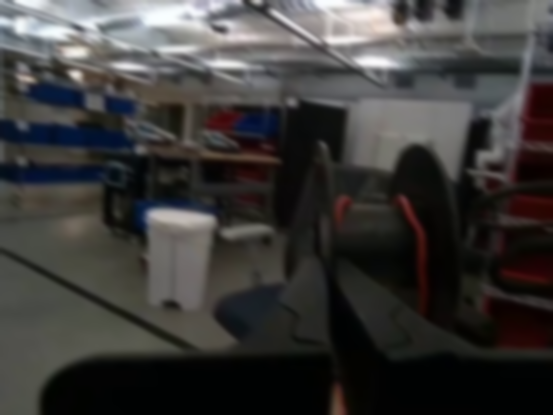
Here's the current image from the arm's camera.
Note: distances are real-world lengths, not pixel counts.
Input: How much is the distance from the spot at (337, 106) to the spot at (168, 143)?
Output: about 2.19m
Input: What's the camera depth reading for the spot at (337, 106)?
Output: about 4.73m
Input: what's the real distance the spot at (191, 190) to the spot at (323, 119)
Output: about 2.13m
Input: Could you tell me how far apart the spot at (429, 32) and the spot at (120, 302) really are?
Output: about 4.06m
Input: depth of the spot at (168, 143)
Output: about 3.70m
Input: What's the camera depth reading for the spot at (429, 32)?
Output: about 4.05m
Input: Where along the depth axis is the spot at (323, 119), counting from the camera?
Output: about 4.71m
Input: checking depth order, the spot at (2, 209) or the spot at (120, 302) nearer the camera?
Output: the spot at (120, 302)
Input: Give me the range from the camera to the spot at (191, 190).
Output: about 3.38m
